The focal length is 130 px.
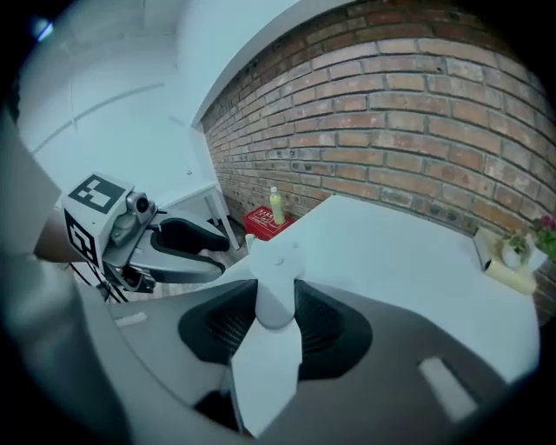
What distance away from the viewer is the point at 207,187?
949 millimetres

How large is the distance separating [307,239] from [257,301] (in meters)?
0.243

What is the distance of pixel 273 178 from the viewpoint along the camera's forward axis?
0.769m

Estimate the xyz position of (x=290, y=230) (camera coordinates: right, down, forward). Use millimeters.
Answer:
(32, 35, 362)

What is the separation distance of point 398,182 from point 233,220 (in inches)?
72.70

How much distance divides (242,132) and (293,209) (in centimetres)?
61.6

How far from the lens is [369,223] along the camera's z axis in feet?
1.080

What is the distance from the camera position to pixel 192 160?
138.9 cm

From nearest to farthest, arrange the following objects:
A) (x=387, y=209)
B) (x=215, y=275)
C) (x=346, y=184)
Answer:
1. (x=215, y=275)
2. (x=387, y=209)
3. (x=346, y=184)

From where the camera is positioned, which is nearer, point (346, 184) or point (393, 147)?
point (393, 147)

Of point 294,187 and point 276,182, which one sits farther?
point 276,182

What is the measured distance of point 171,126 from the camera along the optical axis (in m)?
1.099

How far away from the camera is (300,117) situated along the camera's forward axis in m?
0.460

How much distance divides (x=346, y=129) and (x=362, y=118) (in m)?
0.067

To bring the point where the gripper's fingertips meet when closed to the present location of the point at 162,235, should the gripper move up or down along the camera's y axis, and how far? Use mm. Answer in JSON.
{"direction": "up", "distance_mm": 31}

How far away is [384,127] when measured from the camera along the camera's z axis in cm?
27.7

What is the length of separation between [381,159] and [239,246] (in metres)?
1.414

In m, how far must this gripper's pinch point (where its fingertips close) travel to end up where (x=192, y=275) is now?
0.079

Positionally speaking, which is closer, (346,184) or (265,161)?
(346,184)

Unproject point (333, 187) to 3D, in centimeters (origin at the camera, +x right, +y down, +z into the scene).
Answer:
(22.1, -12.6, 50.8)

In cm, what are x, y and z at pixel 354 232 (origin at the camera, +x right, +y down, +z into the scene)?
(19.5, 3.7, 31.4)

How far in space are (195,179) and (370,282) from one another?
5.038 ft

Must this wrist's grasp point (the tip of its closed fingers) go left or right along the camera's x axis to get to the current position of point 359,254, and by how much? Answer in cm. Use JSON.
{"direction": "right", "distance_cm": 18.1}

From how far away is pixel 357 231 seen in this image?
0.314 metres

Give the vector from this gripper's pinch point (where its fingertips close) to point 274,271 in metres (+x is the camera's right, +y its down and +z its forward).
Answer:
(0.003, -0.006, 0.004)

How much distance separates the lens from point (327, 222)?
14.41 inches

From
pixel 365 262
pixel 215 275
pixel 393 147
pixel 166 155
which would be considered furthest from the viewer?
pixel 166 155
